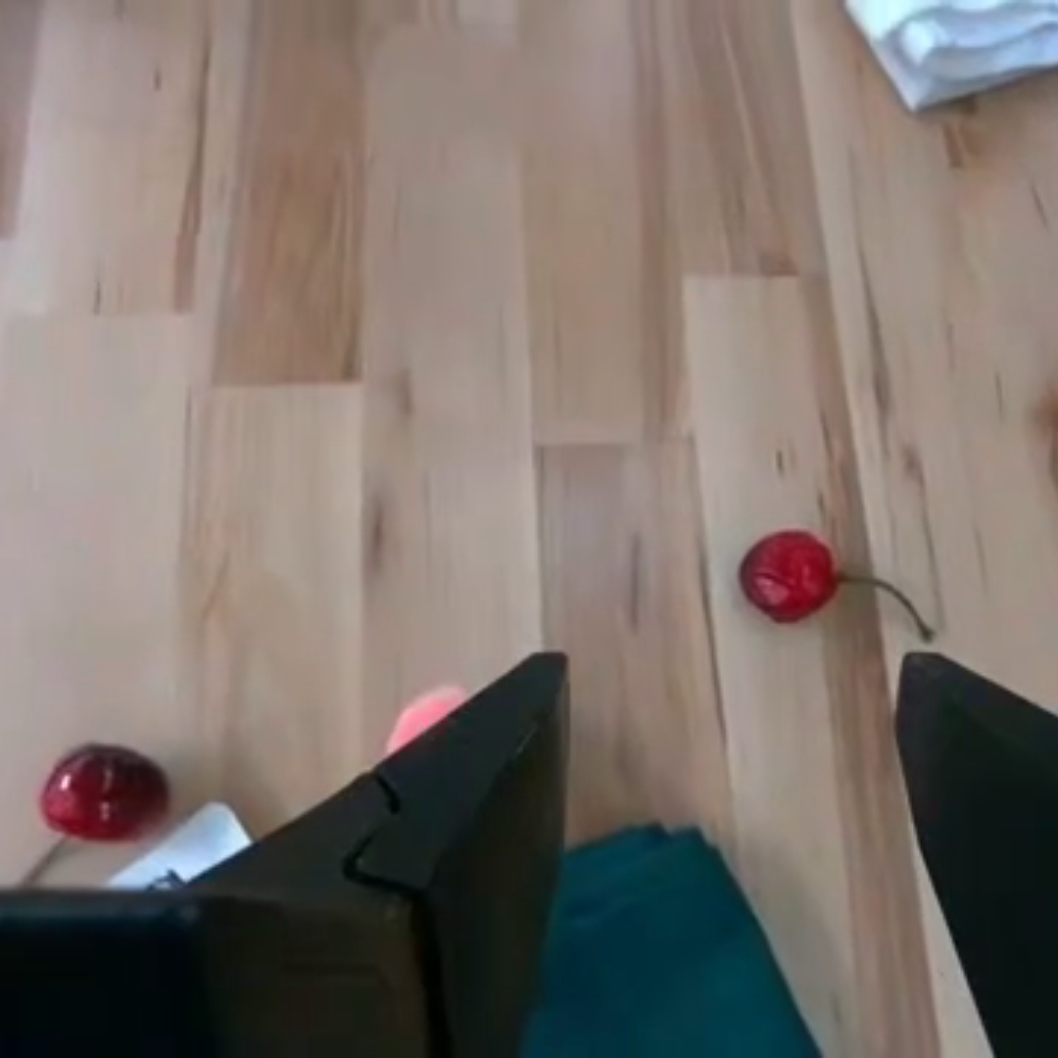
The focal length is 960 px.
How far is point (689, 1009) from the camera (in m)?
0.210
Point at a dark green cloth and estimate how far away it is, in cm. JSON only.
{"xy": [662, 980], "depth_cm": 21.1}
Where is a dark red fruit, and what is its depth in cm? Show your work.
Pixel: (107, 789)
Edges: (104, 745), (104, 839)
Size in pixels = 839 − 745 = 94 px
Real size ≈ 2.0 cm
Depth = focal length × real size / size in pixels = 960 × 2.0 / 94 = 20.4 cm
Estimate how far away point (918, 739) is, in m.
0.100
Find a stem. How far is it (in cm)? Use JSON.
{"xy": [844, 577], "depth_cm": 24.0}
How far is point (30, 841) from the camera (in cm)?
21.2
